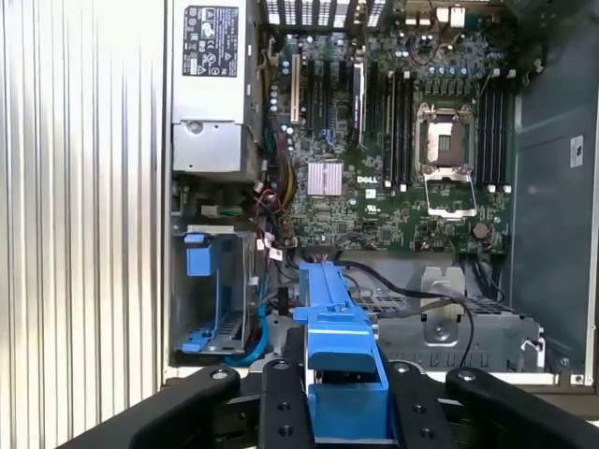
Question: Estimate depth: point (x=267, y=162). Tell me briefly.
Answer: From the lens, point (x=267, y=162) is about 48.0 centimeters away.

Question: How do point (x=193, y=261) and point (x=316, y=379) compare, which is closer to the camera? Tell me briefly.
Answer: Of point (x=193, y=261) and point (x=316, y=379), the shallower in depth is point (x=316, y=379).

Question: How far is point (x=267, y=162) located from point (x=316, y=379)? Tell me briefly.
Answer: The Euclidean distance from point (x=267, y=162) to point (x=316, y=379) measures 39.6 centimeters.

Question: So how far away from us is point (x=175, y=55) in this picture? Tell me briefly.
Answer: Point (x=175, y=55) appears at a camera distance of 34.1 centimeters.

